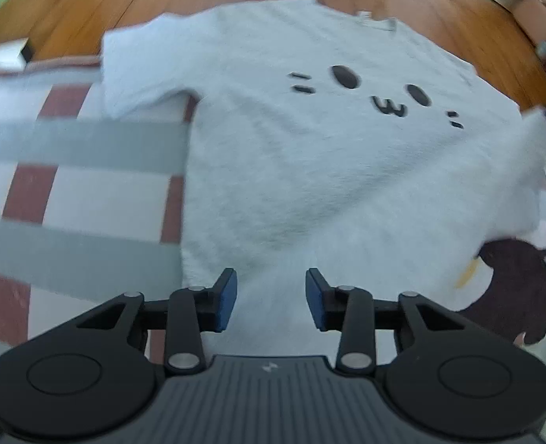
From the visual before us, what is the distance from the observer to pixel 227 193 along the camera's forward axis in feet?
0.786

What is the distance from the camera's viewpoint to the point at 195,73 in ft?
0.905

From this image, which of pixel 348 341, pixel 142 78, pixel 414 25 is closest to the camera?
pixel 348 341

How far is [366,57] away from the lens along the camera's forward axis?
34.6 cm

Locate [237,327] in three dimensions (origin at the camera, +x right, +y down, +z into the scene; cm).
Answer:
(-2.6, 7.8, 20.7)

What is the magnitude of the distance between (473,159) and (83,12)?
0.626 m

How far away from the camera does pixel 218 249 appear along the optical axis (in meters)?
0.225

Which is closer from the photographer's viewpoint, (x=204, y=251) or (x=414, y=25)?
(x=204, y=251)

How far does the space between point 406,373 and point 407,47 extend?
50.6cm

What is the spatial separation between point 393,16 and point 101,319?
0.611 m

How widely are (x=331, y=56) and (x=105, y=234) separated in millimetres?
333

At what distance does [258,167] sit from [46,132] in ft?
0.762

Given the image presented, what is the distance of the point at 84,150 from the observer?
0.233m

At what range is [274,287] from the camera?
8.67 inches

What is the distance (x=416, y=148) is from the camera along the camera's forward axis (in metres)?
0.303

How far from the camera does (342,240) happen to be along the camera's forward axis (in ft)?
0.800

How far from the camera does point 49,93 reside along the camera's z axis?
24.2 centimetres

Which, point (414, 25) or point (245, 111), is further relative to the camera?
point (414, 25)

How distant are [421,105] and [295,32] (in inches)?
7.76

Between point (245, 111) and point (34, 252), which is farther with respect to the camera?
point (245, 111)

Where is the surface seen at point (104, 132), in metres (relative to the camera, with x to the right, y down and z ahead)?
(-0.164, -0.087, 0.241)

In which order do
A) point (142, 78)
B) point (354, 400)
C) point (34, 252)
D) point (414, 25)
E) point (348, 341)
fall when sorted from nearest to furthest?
point (354, 400) < point (348, 341) < point (34, 252) < point (142, 78) < point (414, 25)

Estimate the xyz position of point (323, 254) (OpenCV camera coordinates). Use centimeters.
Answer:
(4.1, 2.7, 23.6)
